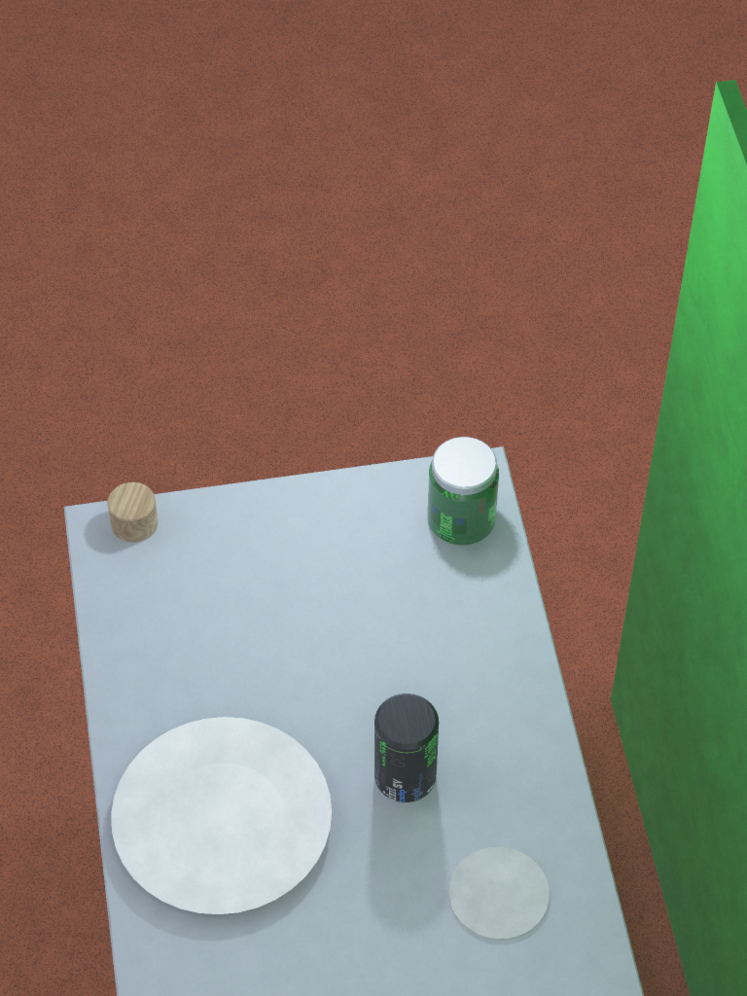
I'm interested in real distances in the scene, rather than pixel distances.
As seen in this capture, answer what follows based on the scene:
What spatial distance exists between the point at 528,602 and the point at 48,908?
0.905 metres

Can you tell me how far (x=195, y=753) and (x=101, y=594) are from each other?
0.239 metres

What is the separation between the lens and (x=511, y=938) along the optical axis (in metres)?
2.255

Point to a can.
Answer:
(406,747)

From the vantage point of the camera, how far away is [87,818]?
3.075m

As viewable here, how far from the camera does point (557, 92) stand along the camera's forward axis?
12.818 feet

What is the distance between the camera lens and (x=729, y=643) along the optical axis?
96.78 inches

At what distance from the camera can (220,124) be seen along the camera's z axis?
3.862m

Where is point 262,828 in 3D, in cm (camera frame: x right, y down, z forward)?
(-11.7, 34.6, 232.6)

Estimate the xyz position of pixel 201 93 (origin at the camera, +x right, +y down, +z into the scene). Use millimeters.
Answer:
(-302, -712, 3905)

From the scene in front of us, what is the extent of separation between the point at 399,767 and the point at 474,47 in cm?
201.5

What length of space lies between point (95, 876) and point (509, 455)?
0.928 meters

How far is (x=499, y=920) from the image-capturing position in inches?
89.18

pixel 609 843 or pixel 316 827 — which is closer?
pixel 316 827

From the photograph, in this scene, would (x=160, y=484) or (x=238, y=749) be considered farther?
(x=160, y=484)

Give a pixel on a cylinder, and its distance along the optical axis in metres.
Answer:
[132, 512], 2.513 metres

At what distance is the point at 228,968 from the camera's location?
88.15 inches

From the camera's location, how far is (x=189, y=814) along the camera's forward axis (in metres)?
2.336

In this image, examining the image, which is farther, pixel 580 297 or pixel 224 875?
pixel 580 297
